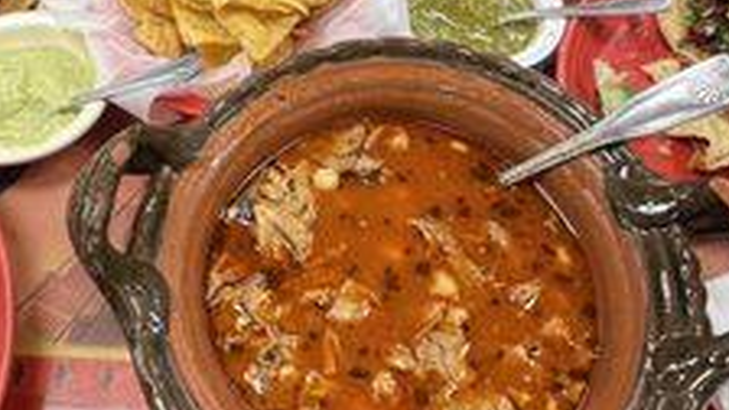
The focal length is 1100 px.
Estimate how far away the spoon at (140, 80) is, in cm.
53.1
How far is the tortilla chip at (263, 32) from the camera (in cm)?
54.8
